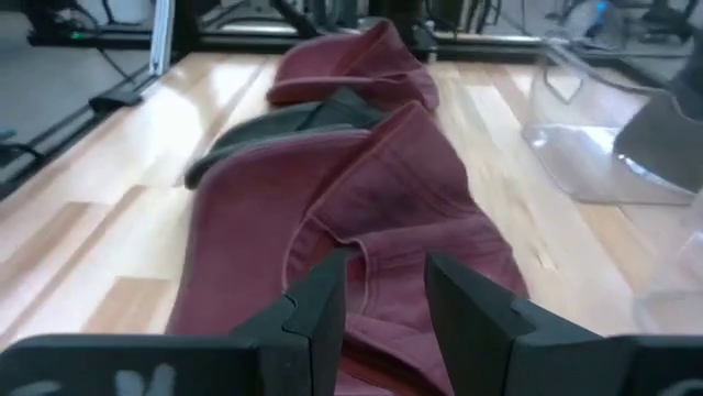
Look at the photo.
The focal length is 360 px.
Query: What's the camera's distance to point column 488, row 185? Tell me briefly.
Result: Looks like 33.4 cm.
Query: What's the camera's distance to point column 229, row 39? Tell me briefly.
Result: Looks like 62.0 cm.
Query: What's the camera's distance to point column 348, row 333? Tell me briefly.
Result: Looks like 17.2 cm.
Query: What's the camera's distance to point column 517, row 176? Tell me briefly.
Result: Looks like 34.6 cm.
Query: What's the camera's distance to point column 56, row 257? Tell me briefly.
Result: Looks like 25.4 cm.
Query: What's the camera's distance to point column 628, row 128? Tell me briefly.
Result: Looks like 27.7 cm.
Query: what is distance between point column 229, row 39 and point column 517, row 176
Tell me briefly.
Result: Approximately 53.3 cm.
Query: i need the depth for point column 515, row 132
Tell me briefly.
Result: Roughly 41.6 cm from the viewpoint.
